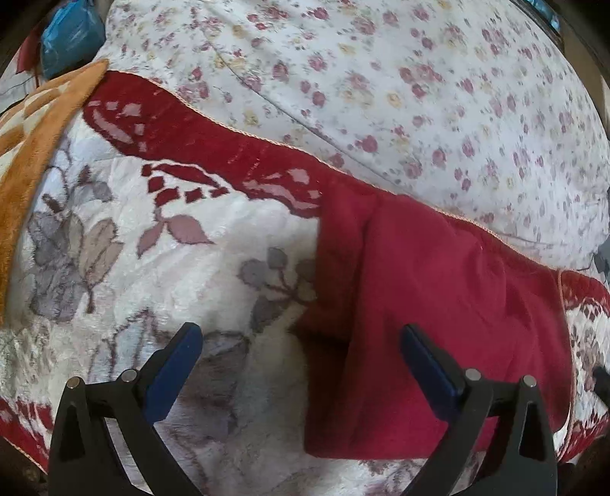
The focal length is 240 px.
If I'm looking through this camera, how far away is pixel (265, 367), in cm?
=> 13.6 cm
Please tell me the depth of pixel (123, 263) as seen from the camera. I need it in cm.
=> 16.2 cm
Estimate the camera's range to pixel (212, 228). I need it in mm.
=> 202 mm
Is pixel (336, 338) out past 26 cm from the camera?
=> No
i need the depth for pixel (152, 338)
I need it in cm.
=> 13.1 cm
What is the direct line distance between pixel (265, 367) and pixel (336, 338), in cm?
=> 5.0 cm
